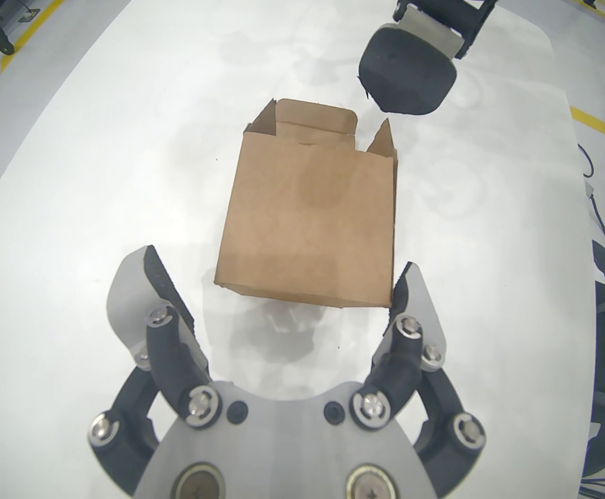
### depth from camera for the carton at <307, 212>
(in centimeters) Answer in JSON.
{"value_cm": 9.8}

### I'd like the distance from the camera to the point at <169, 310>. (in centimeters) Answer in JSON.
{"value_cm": 8.1}

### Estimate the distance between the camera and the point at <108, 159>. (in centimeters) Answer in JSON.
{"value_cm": 19.1}

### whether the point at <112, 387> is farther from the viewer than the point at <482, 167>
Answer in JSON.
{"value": false}

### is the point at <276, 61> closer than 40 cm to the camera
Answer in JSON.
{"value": true}

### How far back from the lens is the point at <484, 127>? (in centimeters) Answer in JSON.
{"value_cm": 23.4}

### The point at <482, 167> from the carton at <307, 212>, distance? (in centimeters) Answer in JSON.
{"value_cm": 23.8}

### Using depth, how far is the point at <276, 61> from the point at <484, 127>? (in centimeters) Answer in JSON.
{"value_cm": 23.8}

